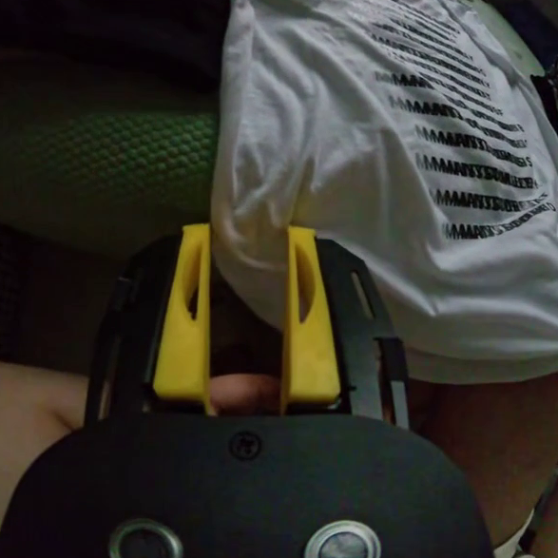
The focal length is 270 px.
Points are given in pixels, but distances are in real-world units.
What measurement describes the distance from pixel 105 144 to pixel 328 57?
0.216m

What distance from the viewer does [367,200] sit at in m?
0.211

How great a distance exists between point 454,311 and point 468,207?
106 millimetres

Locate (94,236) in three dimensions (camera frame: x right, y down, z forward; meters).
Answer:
(-0.176, -0.037, 0.215)

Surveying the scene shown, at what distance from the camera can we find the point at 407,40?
9.79 inches

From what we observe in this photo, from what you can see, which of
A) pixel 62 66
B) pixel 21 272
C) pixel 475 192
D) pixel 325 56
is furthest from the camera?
pixel 21 272

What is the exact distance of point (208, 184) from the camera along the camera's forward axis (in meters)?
0.189

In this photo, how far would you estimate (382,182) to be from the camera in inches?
8.17

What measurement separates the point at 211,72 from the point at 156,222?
0.428ft

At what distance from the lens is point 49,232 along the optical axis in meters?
0.207

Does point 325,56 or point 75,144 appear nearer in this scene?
point 75,144

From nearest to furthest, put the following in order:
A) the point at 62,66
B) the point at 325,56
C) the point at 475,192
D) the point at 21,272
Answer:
the point at 62,66
the point at 325,56
the point at 475,192
the point at 21,272

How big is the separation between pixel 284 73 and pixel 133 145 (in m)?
0.146

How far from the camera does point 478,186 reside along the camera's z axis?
0.232 m

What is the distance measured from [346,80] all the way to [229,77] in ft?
0.363

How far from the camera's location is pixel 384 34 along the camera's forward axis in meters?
0.239

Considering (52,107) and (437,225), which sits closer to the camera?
(52,107)

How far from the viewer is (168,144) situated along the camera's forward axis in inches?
6.78

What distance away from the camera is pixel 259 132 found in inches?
7.35

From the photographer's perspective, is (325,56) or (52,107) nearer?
(52,107)

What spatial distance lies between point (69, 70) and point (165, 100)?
95 millimetres

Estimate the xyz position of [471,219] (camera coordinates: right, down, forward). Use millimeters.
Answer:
(203, -55, 236)

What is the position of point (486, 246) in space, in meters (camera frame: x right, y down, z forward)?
(0.217, -0.026, 0.232)
